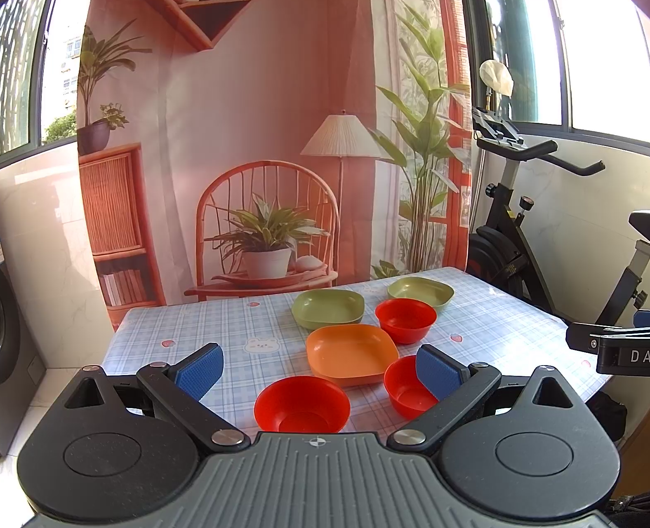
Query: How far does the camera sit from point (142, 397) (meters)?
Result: 0.082
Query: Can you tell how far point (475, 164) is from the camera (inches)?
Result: 52.6
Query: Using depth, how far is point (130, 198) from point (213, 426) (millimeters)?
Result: 826
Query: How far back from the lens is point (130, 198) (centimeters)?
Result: 69.1
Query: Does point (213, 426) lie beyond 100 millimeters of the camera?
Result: no
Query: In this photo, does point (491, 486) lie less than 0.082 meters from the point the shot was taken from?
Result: yes
